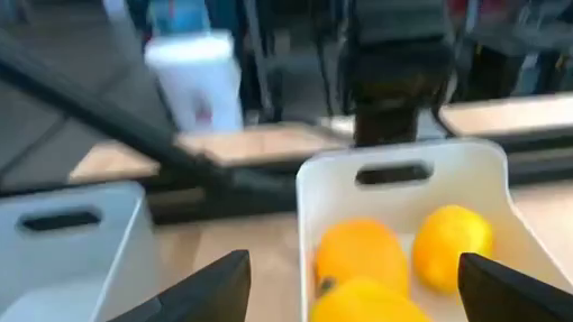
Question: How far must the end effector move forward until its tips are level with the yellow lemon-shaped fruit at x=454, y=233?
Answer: 10.7 cm

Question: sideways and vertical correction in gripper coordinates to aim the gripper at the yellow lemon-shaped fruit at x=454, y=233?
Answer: right: 7.0 cm, down: 4.0 cm

